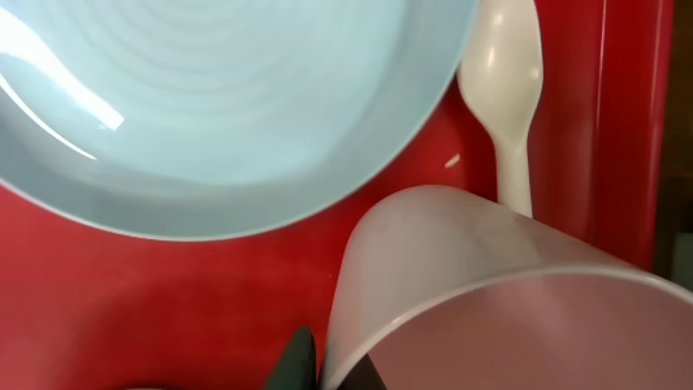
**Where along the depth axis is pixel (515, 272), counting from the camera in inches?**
2.6 inches

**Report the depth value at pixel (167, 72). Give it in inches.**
5.6 inches

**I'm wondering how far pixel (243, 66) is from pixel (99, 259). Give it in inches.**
3.5 inches

